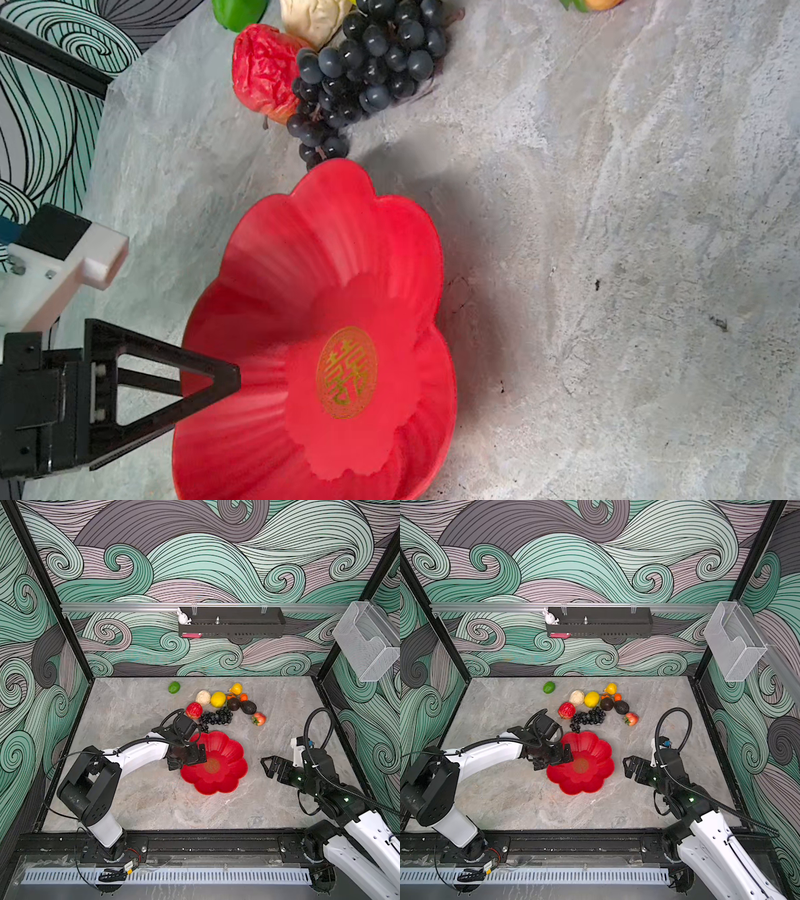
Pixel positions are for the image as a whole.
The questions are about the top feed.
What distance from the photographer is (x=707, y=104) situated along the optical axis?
0.21 meters

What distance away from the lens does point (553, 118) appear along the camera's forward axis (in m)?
0.27

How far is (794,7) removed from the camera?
20.0 cm

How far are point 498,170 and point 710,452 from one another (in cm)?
18.7

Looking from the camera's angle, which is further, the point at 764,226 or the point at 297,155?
the point at 297,155

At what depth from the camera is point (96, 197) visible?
72.5 centimetres

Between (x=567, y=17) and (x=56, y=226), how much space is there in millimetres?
339

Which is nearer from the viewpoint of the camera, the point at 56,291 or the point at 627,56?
the point at 627,56

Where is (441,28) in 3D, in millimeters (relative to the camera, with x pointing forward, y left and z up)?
(338, -34, 150)

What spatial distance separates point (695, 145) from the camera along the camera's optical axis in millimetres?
211

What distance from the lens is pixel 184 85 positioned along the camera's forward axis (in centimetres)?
63.3

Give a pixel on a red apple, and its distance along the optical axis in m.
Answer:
[267, 69], 0.404 m

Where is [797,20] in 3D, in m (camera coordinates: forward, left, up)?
(0.197, -0.193, 0.105)

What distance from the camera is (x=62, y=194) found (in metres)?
0.79

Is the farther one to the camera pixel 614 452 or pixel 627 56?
pixel 627 56

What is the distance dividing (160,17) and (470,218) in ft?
2.24

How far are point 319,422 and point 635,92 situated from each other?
28.4 cm

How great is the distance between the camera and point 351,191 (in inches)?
12.16
